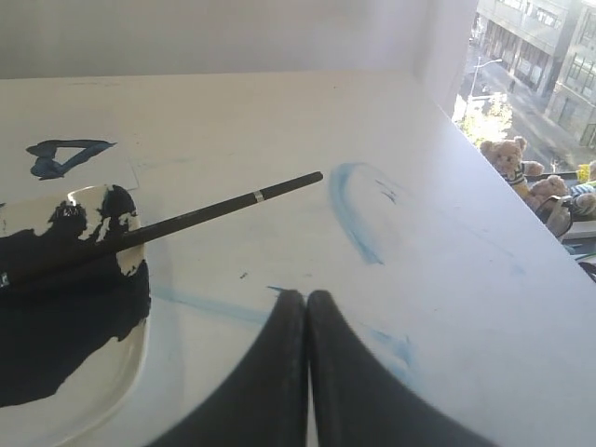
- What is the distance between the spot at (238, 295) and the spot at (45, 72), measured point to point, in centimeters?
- 61.6 centimeters
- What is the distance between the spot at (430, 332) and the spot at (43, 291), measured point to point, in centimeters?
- 26.9 centimeters
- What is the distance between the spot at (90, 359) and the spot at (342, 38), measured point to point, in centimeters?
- 64.0 centimeters
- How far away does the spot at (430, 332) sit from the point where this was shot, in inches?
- 12.1 inches
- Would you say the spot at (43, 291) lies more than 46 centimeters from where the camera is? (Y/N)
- N
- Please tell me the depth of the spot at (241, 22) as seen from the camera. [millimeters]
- 734 millimeters
